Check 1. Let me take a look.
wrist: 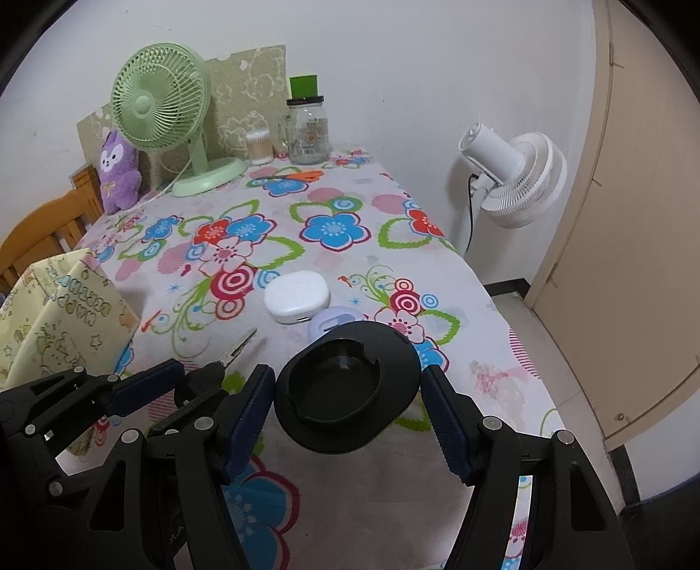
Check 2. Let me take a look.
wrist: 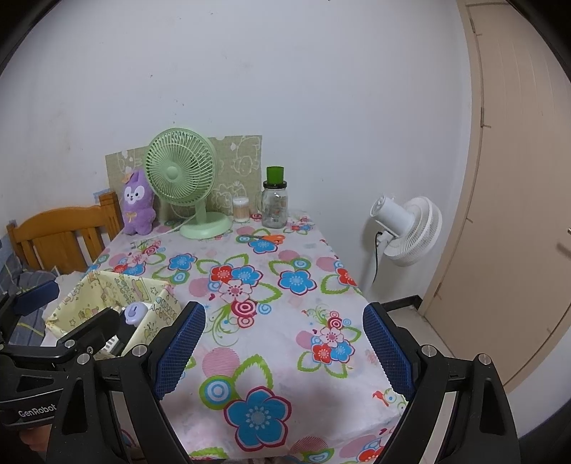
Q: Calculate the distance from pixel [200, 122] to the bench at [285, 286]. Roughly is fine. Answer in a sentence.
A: The actual distance between pixel [200, 122] and the bench at [285, 286] is close to 59 cm.
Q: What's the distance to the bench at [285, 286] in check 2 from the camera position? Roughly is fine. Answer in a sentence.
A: Seen from the camera, the bench at [285, 286] in check 2 lies at a depth of 45 cm.
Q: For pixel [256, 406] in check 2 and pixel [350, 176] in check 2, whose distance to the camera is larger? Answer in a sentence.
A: Of pixel [256, 406] in check 2 and pixel [350, 176] in check 2, the more distant from the viewpoint is pixel [350, 176] in check 2.
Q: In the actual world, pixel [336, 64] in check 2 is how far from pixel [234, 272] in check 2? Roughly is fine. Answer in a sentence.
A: The real-world distance between pixel [336, 64] in check 2 and pixel [234, 272] in check 2 is approximately 77 cm.
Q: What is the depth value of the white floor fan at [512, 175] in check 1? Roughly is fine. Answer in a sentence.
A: In camera coordinates, the white floor fan at [512, 175] in check 1 has a depth of 51 cm.
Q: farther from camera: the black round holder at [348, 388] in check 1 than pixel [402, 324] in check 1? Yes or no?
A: No
